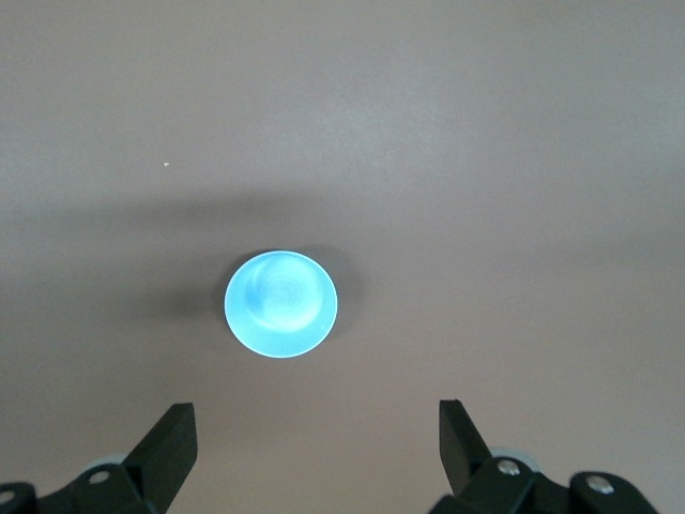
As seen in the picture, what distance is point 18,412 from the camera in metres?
0.484

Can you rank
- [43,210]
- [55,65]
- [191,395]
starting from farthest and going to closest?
[191,395] → [43,210] → [55,65]

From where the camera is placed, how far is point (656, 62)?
0.473m

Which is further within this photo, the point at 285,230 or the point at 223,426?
the point at 223,426

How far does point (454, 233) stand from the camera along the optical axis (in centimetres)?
49.2

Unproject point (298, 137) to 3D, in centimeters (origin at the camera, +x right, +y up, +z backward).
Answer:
(-5.1, 13.2, -45.0)

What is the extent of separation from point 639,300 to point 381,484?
0.420m

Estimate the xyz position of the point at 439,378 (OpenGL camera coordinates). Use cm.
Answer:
(12.1, -15.4, -53.1)

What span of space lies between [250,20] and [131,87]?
0.462ft

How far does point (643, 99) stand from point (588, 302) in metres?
0.251

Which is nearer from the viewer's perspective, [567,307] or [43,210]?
[43,210]

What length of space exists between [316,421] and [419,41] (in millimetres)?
463

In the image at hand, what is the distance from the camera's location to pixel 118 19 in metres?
0.409

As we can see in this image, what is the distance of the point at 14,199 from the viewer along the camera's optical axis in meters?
0.434

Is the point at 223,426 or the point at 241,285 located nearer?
the point at 241,285

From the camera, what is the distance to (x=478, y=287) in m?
0.510

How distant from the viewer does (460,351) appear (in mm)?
526

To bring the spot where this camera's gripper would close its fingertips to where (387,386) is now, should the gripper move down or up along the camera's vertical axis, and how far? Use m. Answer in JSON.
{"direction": "down", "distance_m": 0.102}

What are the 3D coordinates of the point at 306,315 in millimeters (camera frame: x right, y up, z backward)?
(-45, -66, -481)

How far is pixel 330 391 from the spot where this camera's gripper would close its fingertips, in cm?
37.1

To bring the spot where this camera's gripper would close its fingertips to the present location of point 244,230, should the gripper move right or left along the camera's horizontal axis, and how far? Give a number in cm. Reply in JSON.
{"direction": "left", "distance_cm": 10.2}

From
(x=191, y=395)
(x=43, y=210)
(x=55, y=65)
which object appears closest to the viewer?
(x=55, y=65)

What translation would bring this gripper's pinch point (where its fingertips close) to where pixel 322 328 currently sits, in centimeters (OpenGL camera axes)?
(-1.4, -1.8, -29.9)

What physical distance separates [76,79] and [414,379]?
506 millimetres

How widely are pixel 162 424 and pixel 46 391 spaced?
1.533 ft

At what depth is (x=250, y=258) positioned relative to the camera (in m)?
0.474

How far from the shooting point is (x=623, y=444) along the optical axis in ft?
1.917
